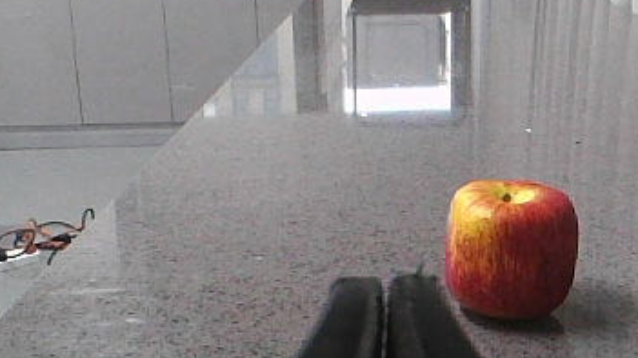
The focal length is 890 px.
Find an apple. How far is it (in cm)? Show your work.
Pixel: (509, 248)
Edge pixels: (512, 180), (512, 318)
Span in pixels = 318 − 180 = 138 px
Physical span ≈ 7.3 cm
Distance from the camera = focal length × physical span / span in pixels = 890 × 7.3 / 138 = 47.1 cm
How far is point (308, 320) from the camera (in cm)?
47.7
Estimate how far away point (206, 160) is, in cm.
79.1
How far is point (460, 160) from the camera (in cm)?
76.3
